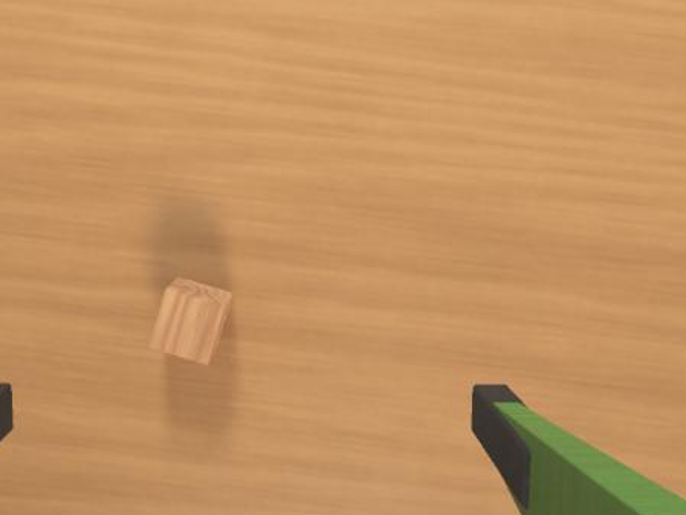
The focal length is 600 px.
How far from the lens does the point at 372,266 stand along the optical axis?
26.4 centimetres

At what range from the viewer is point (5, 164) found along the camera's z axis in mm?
247

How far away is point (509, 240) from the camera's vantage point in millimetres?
266

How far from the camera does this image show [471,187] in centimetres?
26.1

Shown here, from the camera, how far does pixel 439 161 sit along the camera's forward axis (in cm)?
25.8

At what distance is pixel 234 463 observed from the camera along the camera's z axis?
0.902 ft

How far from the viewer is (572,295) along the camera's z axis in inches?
10.69

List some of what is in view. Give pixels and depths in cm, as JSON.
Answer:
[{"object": "block", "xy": [190, 320], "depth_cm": 23.8}]

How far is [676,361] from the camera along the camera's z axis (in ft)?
0.916
